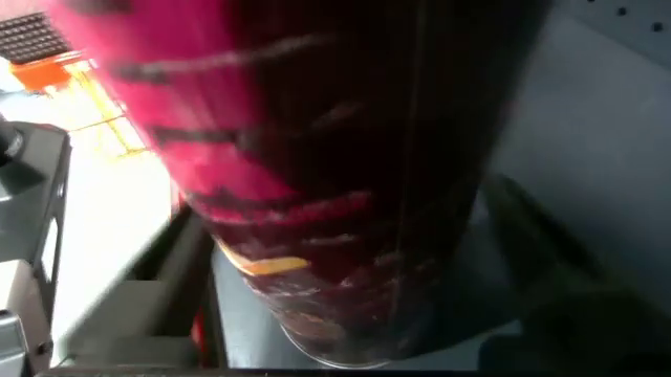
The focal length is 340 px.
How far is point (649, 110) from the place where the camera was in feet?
0.63

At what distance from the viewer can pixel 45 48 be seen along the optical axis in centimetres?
57.3

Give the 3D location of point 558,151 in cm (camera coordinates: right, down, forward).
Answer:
(12.1, -2.1, 18.6)

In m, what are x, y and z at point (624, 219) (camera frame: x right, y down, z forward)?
(0.134, 0.014, 0.159)

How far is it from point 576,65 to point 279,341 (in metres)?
0.25

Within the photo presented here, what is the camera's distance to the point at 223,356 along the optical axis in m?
0.14

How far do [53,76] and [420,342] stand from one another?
747mm

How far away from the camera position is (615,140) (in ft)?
0.61

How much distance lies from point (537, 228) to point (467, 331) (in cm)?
6.4

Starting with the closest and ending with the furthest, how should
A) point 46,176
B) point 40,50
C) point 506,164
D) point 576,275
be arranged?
point 576,275 → point 506,164 → point 46,176 → point 40,50

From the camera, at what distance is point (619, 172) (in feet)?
0.57

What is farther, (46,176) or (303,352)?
(46,176)

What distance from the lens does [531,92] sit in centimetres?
21.6

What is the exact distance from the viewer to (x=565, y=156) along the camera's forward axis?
18.4cm

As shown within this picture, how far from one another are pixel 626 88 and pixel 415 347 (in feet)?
0.66

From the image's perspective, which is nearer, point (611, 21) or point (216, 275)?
point (216, 275)

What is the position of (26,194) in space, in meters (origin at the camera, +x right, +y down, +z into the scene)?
(-0.329, 0.005, 0.370)

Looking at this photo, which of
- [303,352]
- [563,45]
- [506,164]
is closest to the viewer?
[303,352]

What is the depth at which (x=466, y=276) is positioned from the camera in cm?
15.1

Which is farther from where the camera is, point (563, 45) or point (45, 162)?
point (45, 162)

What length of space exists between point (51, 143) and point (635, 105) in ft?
1.81

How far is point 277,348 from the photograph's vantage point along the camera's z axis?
0.14 m

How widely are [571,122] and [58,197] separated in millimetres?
488
